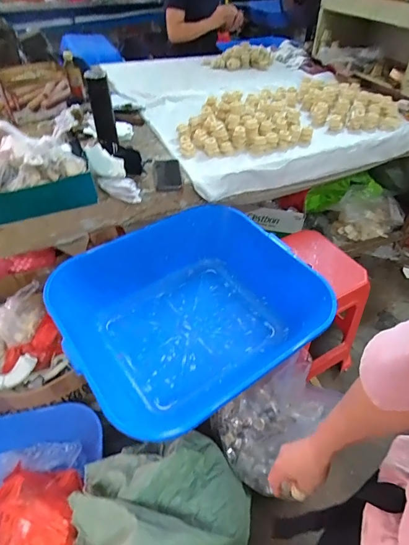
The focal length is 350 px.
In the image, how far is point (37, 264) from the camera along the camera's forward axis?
1.229 metres

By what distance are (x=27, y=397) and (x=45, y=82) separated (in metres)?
1.027

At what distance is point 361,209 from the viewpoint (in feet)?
5.799

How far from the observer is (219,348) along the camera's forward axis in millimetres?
919

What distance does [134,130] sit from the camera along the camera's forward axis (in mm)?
1165

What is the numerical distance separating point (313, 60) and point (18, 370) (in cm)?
174.1

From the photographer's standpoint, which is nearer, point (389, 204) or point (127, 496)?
point (127, 496)

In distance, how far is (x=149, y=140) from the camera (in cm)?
114.4

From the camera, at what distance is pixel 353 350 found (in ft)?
4.775

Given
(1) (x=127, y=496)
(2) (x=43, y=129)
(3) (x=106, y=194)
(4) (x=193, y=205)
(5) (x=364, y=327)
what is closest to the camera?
(1) (x=127, y=496)

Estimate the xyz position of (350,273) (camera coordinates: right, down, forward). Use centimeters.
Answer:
(46.1, 0.3, 111.5)

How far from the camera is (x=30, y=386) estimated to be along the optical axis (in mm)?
1076

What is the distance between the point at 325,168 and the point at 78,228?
0.846m

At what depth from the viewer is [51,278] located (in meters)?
0.843

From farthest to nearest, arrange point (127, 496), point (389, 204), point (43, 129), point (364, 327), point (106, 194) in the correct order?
point (389, 204), point (364, 327), point (43, 129), point (106, 194), point (127, 496)

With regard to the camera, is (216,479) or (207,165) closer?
(216,479)

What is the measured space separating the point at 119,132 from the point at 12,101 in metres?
0.383

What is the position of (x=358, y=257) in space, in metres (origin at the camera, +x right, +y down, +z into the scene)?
(0.793, -0.078, 1.815)

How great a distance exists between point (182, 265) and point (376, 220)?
122.1 centimetres

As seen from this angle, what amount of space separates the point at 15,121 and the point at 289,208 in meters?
1.226

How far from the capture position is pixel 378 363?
268 millimetres

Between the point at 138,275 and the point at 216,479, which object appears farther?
the point at 138,275

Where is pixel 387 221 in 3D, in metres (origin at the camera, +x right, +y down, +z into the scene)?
(0.938, -0.263, 1.812)
